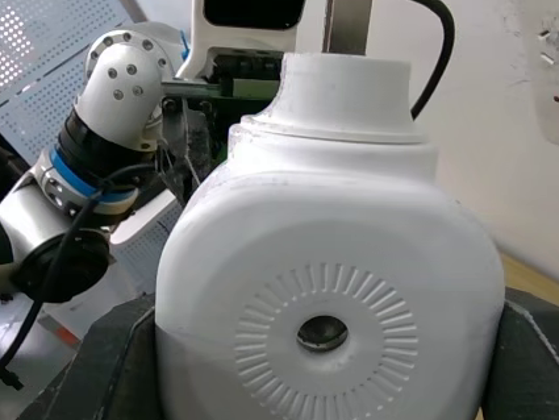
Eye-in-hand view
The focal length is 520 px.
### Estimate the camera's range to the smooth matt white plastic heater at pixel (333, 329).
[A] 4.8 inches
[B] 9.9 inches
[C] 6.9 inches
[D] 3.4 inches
D

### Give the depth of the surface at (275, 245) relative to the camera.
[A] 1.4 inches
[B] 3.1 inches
B

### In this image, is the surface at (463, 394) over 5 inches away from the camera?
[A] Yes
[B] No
B

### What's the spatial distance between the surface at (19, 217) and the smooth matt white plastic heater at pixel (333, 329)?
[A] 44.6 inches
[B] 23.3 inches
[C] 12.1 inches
C

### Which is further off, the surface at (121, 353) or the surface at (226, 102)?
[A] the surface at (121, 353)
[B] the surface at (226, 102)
B

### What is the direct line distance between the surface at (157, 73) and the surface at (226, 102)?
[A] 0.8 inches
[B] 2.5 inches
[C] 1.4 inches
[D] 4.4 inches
D

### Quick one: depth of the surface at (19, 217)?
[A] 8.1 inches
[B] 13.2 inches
B

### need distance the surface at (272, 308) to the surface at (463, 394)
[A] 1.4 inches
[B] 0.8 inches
A

